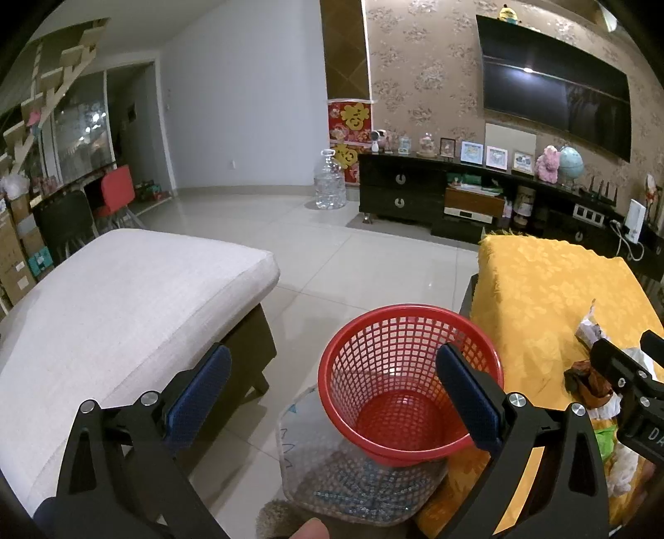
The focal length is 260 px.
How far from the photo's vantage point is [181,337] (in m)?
0.30

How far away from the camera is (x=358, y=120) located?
1593 mm

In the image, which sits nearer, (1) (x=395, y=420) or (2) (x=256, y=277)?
(1) (x=395, y=420)

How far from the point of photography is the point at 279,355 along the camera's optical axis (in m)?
0.78

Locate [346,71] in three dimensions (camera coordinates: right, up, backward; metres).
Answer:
(0.103, 1.456, -1.403)

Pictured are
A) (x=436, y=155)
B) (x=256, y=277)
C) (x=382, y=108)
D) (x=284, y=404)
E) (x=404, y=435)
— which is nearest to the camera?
(x=404, y=435)

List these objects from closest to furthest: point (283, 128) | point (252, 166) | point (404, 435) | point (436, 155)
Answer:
point (404, 435) < point (436, 155) < point (283, 128) < point (252, 166)

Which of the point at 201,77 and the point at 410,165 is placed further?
the point at 201,77

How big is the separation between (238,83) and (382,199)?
70.94 inches

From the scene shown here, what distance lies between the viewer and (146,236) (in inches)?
22.22

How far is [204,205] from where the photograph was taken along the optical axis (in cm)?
226.7

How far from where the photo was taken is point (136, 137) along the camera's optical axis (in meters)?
2.66

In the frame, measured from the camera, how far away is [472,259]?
117.7 centimetres

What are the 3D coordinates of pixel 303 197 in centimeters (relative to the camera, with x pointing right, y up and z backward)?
(-23.6, 65.2, -207.2)

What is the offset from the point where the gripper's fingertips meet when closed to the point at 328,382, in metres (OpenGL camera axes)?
(-0.004, -0.077, -0.125)

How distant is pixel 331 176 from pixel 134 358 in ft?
5.61

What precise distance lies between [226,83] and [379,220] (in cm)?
200.6

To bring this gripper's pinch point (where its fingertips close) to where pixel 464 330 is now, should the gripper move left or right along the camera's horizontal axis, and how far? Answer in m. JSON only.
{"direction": "right", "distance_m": 0.170}

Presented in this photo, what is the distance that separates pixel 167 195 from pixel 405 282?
342.2cm

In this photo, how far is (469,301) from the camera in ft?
2.18

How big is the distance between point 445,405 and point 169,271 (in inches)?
20.71

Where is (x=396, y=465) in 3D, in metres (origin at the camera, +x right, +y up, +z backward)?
(0.094, -0.278, -0.292)

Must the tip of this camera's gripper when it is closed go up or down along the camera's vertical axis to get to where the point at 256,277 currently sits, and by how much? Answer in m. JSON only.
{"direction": "up", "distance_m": 0.032}

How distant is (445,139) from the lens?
116.3 centimetres

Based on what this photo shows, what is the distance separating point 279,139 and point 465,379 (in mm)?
2300

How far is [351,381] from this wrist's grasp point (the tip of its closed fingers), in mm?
241

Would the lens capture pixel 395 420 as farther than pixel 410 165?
No
